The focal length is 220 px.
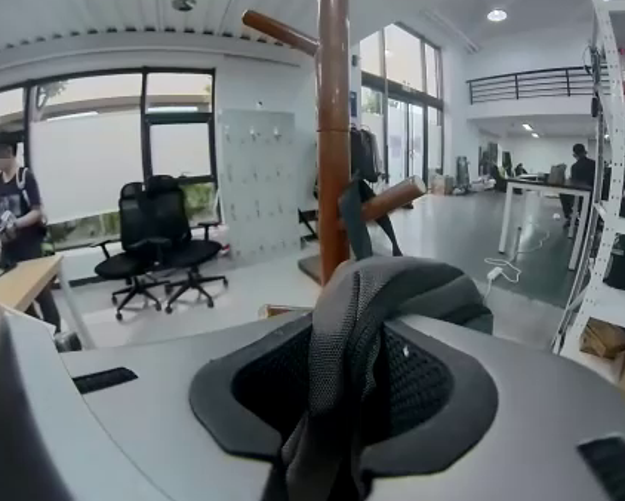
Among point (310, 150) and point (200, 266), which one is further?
point (310, 150)

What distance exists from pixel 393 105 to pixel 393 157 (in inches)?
46.22

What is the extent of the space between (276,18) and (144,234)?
8.529 ft

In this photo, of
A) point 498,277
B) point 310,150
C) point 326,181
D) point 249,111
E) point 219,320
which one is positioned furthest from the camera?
point 310,150

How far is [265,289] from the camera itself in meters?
2.22

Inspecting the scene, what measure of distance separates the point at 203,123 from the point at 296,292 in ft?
8.06

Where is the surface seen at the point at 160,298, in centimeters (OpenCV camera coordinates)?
(-145.9, 50.6, 203.4)

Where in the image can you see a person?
(2, 194)

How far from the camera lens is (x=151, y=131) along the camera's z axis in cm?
230.5

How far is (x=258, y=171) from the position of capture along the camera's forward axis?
2.44m

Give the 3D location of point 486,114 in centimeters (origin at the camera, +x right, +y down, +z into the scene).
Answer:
(483.3, -362.1, 431.3)

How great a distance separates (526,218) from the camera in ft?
8.32

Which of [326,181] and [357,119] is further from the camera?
[357,119]

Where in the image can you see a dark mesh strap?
(366,300)

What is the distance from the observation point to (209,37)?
185.3cm

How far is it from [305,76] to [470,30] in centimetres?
516.2

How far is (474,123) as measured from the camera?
16.290 ft

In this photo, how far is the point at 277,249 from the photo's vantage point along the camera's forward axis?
9.478 ft

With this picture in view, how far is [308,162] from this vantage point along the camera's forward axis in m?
3.11
